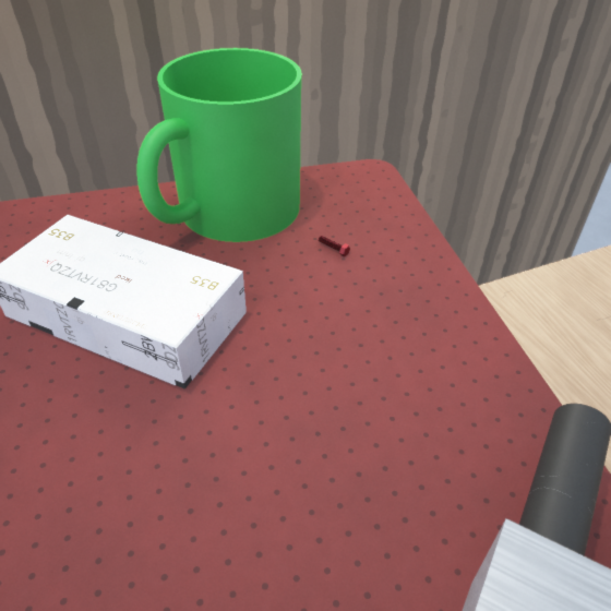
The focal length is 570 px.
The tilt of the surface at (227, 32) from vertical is 0°.
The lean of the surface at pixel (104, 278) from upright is 90°.
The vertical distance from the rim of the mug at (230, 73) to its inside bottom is 8.0cm.
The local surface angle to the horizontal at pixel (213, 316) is 90°.
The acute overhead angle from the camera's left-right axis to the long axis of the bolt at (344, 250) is 39°.
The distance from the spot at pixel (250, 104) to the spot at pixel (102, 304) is 11.8cm.
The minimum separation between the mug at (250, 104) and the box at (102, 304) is 1.7cm.
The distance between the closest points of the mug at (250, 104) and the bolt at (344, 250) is 2.4cm.
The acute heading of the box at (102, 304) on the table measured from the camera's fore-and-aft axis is 65°.
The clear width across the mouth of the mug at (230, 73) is 7.0cm.
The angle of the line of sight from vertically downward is 47°.
